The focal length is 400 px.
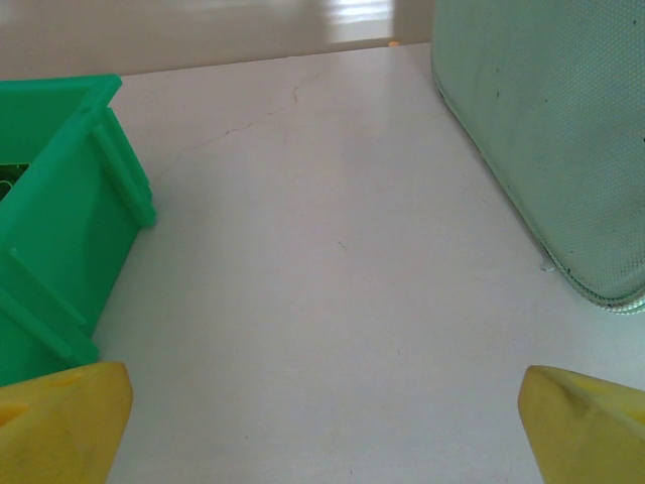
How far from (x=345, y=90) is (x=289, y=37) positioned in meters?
0.115

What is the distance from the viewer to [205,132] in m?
0.305

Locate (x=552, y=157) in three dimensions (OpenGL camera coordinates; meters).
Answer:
(0.111, 0.040, -0.188)

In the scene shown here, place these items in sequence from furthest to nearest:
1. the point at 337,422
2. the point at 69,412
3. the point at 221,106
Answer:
the point at 221,106 > the point at 337,422 > the point at 69,412

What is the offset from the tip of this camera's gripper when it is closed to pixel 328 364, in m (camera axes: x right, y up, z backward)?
(0.002, -0.020, -0.080)

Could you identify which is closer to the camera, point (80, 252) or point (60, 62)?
point (80, 252)

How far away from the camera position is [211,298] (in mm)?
202

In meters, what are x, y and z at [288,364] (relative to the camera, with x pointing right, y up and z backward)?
(-0.014, -0.054, -0.175)

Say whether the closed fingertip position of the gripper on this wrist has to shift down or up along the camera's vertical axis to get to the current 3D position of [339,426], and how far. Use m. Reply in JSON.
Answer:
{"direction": "down", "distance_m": 0.039}

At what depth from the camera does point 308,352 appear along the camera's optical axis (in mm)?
178

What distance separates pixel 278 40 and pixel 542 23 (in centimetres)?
28.4

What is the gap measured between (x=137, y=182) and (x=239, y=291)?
0.274 ft

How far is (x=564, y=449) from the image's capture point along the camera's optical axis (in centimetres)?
7.9

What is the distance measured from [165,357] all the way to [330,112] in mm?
216

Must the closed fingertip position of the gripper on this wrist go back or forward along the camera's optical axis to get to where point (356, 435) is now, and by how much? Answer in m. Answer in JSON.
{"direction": "forward", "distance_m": 0.060}

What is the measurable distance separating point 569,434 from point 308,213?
178 mm

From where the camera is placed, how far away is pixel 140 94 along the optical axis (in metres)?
0.356

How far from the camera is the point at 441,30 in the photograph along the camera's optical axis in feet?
0.931

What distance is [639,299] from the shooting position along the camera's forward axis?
150 millimetres

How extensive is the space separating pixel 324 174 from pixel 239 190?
0.056 m

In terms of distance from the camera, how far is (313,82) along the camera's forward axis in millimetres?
345

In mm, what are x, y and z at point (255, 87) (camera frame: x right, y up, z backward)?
(-57, 136, -346)

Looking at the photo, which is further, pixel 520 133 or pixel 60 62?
pixel 60 62

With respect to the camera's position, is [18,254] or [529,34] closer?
[18,254]

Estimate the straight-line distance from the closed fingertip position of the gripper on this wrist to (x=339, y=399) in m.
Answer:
0.076

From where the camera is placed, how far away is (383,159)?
0.873ft

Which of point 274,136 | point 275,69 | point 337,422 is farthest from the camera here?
point 275,69
